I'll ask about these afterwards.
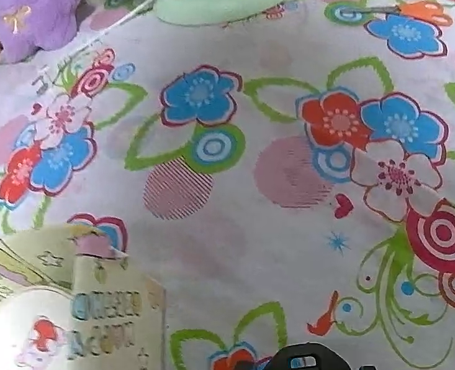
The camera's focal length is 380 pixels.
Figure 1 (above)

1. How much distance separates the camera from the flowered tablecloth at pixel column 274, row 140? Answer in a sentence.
That's 0.296 meters.
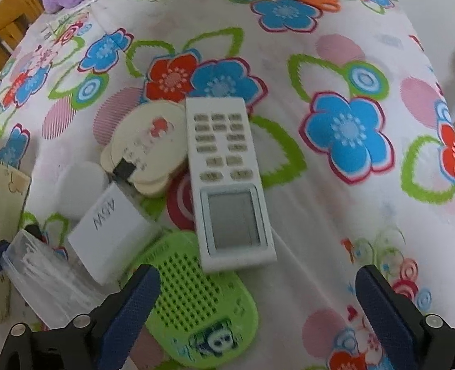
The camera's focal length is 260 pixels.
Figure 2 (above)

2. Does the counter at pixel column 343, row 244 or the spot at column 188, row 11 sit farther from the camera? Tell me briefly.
the spot at column 188, row 11
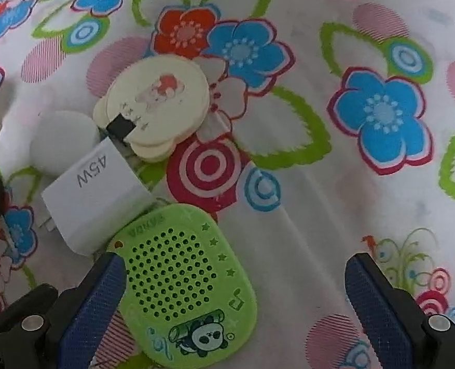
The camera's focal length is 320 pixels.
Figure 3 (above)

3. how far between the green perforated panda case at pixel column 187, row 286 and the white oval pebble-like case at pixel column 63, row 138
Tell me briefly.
About 0.126 meters, straight-line.
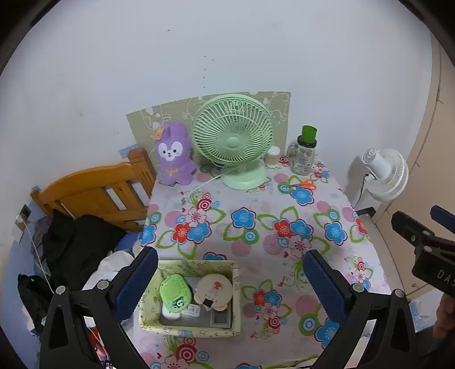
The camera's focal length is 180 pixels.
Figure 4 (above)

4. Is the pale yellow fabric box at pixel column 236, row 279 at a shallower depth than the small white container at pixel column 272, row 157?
yes
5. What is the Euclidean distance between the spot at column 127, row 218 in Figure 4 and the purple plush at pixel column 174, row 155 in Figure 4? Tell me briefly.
Roughly 0.548 meters in a straight line.
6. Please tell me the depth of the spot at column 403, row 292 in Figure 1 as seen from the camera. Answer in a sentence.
That's 0.214 meters.
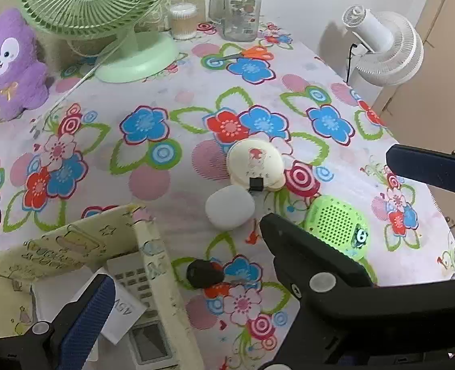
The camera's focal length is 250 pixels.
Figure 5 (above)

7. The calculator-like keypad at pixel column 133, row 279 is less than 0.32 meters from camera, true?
yes
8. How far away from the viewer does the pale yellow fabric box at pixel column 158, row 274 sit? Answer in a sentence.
It's 0.160 meters away.
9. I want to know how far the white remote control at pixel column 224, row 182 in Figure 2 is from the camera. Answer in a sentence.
It's 0.157 meters away.
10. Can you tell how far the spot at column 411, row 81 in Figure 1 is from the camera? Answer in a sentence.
I'd estimate 0.311 meters.
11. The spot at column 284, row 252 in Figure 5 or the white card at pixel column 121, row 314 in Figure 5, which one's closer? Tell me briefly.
the spot at column 284, row 252 in Figure 5
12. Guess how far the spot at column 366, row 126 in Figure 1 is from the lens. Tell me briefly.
Around 0.289 meters.
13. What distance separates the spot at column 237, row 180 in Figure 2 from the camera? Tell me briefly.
0.158 meters from the camera.
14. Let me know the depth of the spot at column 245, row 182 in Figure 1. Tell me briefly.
Somewhere near 0.279 meters.
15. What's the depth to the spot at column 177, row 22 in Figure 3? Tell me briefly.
Estimated at 0.242 meters.
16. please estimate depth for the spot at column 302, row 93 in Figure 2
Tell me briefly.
Close to 0.201 meters.
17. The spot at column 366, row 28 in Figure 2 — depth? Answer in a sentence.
Its depth is about 0.228 meters.
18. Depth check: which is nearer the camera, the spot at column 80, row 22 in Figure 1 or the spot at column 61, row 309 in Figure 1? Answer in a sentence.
The spot at column 61, row 309 in Figure 1 is nearer.
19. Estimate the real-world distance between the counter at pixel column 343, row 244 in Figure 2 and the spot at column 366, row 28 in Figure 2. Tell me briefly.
Roughly 0.256 meters in a straight line.
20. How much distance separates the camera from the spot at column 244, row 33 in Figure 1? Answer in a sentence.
That's 0.384 meters.
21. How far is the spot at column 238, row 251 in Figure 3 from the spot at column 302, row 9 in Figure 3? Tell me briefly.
Close to 0.206 meters.
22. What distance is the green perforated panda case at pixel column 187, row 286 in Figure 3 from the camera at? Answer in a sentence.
It's 0.166 meters away.
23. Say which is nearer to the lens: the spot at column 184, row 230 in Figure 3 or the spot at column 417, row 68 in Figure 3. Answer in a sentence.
The spot at column 184, row 230 in Figure 3 is nearer.
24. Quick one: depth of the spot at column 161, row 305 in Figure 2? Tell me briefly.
Depth: 0.152 meters.
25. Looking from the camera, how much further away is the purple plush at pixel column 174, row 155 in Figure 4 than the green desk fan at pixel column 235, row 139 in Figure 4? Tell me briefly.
0.156 meters.
